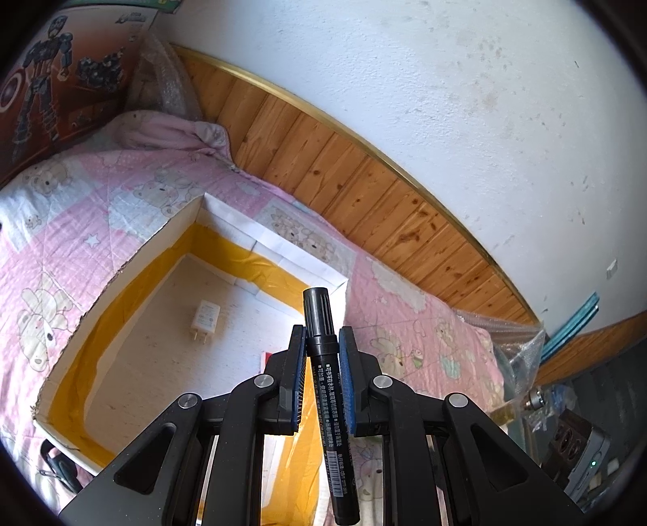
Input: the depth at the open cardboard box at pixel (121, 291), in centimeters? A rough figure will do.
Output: 17 cm
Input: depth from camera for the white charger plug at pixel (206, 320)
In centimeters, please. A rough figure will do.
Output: 28 cm
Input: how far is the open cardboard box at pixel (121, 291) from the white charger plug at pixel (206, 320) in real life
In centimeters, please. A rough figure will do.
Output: 13 cm
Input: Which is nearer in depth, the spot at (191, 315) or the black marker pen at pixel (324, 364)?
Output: the black marker pen at pixel (324, 364)
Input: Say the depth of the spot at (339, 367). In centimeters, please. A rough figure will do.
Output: 11 cm
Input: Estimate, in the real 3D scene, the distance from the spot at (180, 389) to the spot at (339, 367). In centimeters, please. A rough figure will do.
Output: 23 cm
